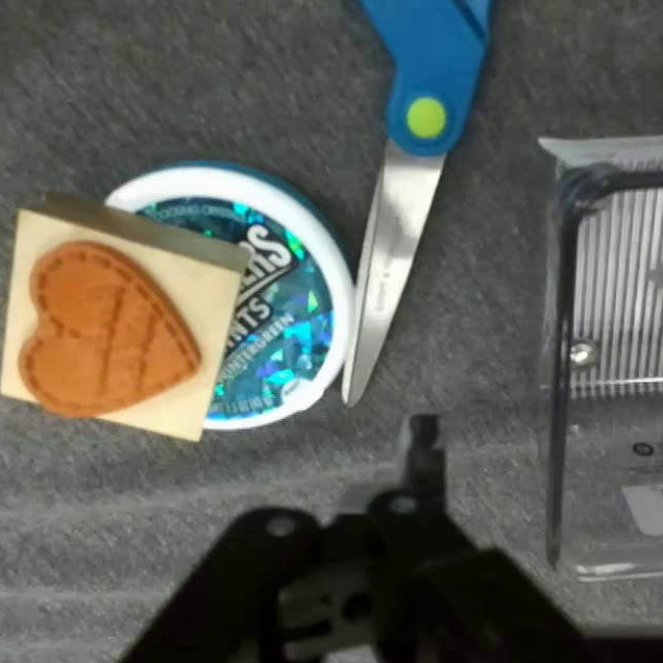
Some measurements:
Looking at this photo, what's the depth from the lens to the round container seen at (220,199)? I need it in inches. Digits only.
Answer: 8.1
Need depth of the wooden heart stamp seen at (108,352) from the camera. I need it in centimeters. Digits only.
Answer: 19.0
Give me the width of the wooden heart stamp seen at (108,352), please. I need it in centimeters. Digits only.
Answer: 4.1
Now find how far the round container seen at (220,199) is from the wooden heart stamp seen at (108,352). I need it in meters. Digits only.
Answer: 0.051
